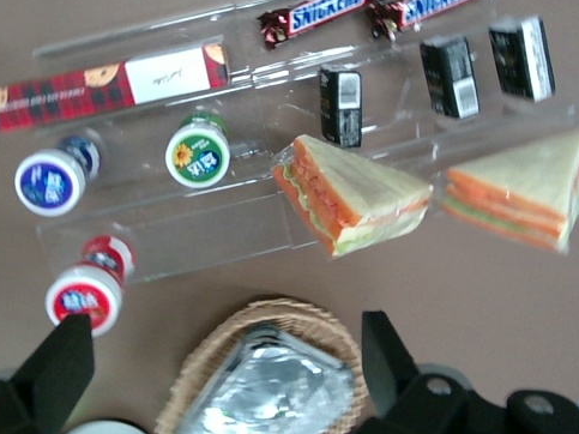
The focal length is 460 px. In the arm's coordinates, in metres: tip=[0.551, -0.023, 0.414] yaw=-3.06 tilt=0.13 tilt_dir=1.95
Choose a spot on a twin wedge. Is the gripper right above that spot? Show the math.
Twin wedge: at (353, 193)
Going straight down, the gripper lands at: (240, 116)
Error right in the picture ≈ 0.084 m
Error up in the picture ≈ -0.023 m
Picture right, in the arm's axes = (cos(yaw), sin(yaw)) = (cos(-3.06), sin(-3.06)) = (-0.997, -0.082)
Picture up, in the arm's axes = (-sin(yaw), cos(yaw)) = (0.082, -0.997)
Move = error right · picture right + error up · picture up = 0.084 · (-0.997, -0.082) + (-0.023) · (0.082, -0.997) = (-0.086, 0.016) m
Goal = tip + move = (0.551, -0.023) + (-0.086, 0.016) = (0.465, -0.007) m
Length of the move = √((-0.086)² + 0.016²) = 0.087 m
Lined up (within 0.02 m)? 0.087 ≥ 0.02, so no
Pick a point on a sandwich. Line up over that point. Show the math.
Sandwich: at (525, 182)
Going straight down, the gripper lands at: (240, 116)
Error right in the picture ≈ 0.229 m
Error up in the picture ≈ -0.026 m
Picture right, in the arm's axes = (cos(yaw), sin(yaw)) = (cos(-3.06), sin(-3.06)) = (-0.997, -0.082)
Picture up, in the arm's axes = (-sin(yaw), cos(yaw)) = (0.082, -0.997)
Move = error right · picture right + error up · picture up = 0.229 · (-0.997, -0.082) + (-0.026) · (0.082, -0.997) = (-0.230, 0.007) m
Goal = tip + move = (0.551, -0.023) + (-0.230, 0.007) = (0.321, -0.016) m
Length of the move = √((-0.230)² + 0.007²) = 0.230 m
Lined up before moving (within 0.02 m)? 0.230 ≥ 0.02, so no
